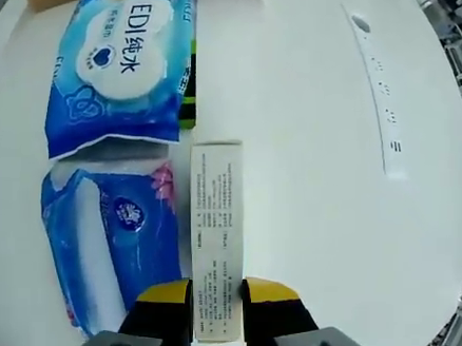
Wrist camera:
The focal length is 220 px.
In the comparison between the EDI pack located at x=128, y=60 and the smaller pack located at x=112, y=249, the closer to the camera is the smaller pack.
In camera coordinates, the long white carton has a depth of 4.4 inches.
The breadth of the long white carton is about 1.1 inches.
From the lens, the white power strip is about 8.8 inches away.
